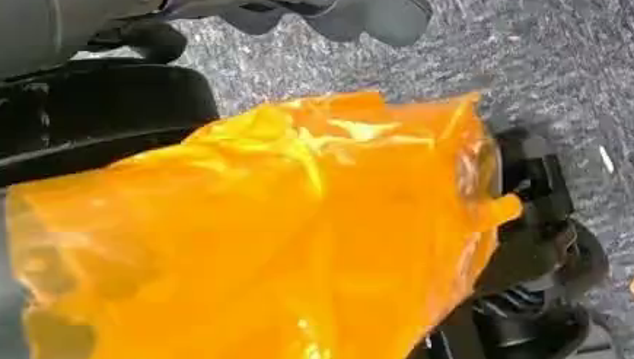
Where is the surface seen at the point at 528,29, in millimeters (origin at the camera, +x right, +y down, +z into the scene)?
(180, -128, 555)

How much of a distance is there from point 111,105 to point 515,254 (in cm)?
12.5

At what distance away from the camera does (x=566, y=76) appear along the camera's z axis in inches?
21.55

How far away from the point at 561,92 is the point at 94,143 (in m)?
0.502

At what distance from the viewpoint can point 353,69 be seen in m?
0.620

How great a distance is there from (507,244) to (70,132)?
0.426 feet

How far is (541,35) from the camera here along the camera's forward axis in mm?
552

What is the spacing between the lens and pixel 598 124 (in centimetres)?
54.1

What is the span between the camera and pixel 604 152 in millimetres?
541

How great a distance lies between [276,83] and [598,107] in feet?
0.988

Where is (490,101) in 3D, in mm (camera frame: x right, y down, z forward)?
(152, -69, 571)

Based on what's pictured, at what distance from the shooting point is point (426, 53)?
59.1cm

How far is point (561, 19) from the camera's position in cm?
54.4

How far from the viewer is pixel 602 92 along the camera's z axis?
53.7 cm

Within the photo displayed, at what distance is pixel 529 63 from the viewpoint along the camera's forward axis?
557mm

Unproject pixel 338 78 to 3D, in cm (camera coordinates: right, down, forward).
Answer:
(2.0, -10.0, 62.8)
